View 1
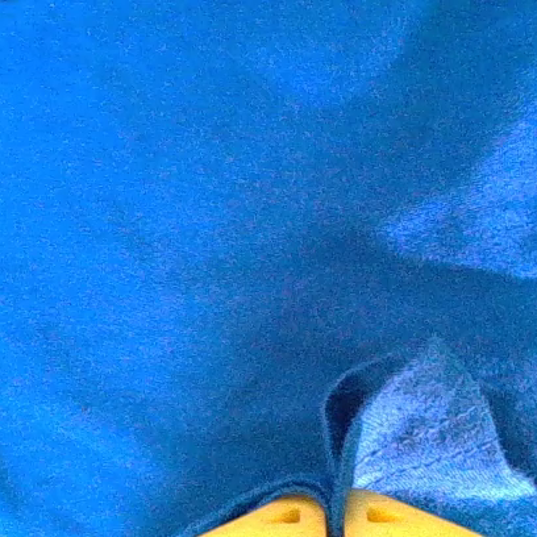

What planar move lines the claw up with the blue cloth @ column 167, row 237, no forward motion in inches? 1.8 left / 1.2 up
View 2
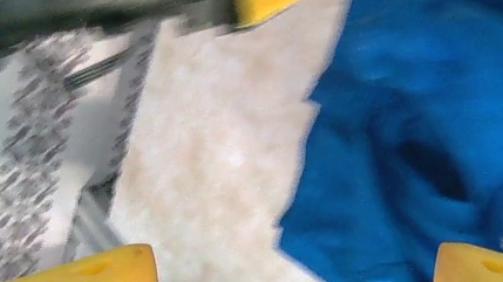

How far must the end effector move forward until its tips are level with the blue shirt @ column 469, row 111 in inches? 5.0
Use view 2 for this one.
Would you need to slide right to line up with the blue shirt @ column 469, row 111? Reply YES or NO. YES
